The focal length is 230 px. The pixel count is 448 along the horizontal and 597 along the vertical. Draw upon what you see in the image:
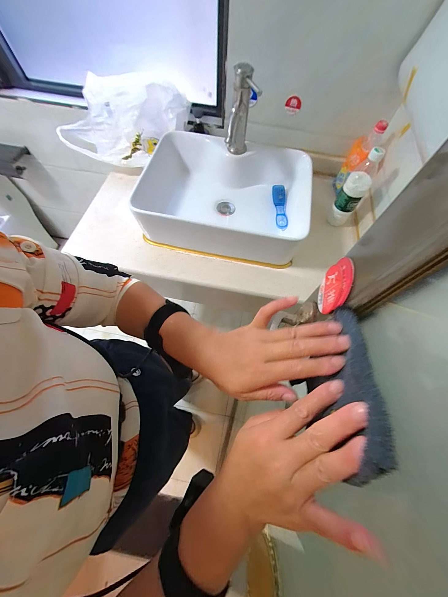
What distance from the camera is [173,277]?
2.109 feet

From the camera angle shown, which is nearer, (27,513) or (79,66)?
(27,513)

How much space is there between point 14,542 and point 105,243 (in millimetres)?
661

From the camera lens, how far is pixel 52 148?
947 millimetres

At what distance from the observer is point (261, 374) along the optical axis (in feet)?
0.740

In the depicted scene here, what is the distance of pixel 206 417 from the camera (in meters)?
1.169

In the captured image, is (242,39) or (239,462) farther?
(242,39)

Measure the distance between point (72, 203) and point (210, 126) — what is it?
2.856 ft

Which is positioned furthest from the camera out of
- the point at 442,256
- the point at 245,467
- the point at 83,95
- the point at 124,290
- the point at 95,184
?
the point at 95,184

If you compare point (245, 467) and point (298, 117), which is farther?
point (298, 117)

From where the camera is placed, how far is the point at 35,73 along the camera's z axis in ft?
2.452

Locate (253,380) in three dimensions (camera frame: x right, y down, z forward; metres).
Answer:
(0.030, 0.083, 0.229)

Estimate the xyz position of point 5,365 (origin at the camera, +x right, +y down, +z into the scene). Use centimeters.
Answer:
(-15.7, 4.8, 16.2)

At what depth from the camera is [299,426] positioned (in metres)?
0.194

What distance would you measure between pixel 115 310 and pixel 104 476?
196 millimetres

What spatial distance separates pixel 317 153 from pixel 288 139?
0.120 metres

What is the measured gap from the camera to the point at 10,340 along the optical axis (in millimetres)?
167

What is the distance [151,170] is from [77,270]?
23.00 inches

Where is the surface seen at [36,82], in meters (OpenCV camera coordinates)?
(-0.631, -0.729, 0.760)

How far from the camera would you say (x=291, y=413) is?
20.1 centimetres

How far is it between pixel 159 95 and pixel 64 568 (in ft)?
3.180

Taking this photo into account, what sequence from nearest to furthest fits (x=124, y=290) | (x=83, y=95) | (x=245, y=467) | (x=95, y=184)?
(x=245, y=467)
(x=124, y=290)
(x=83, y=95)
(x=95, y=184)

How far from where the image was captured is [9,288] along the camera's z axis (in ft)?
0.569
